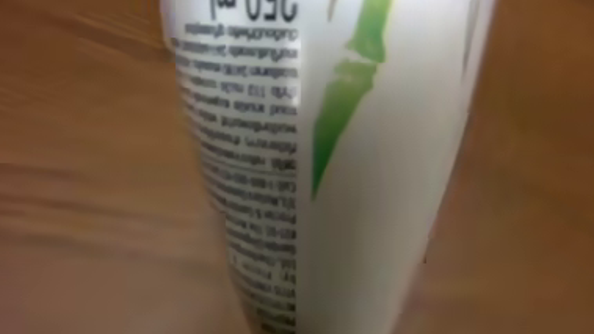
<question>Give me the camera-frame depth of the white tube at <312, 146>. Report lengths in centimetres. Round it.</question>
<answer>The white tube at <312, 146> sits about 6 cm away.</answer>
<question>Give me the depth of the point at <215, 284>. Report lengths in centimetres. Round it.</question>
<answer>The point at <215, 284> sits about 31 cm away.</answer>
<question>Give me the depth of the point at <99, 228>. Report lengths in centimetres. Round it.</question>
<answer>The point at <99, 228> sits about 32 cm away.</answer>
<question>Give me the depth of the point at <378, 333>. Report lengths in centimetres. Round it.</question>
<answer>The point at <378, 333> sits about 7 cm away.</answer>
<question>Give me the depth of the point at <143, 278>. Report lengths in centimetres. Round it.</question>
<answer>The point at <143, 278> sits about 31 cm away.</answer>
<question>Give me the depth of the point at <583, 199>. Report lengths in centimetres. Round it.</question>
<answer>The point at <583, 199> sits about 34 cm away.</answer>
